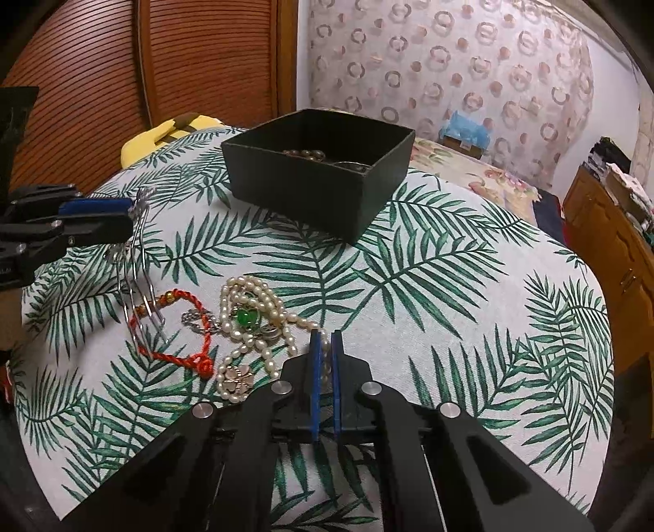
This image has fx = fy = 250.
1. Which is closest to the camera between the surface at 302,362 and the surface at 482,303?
surface at 302,362
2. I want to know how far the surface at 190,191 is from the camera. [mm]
230
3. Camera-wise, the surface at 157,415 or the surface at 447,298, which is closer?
surface at 157,415
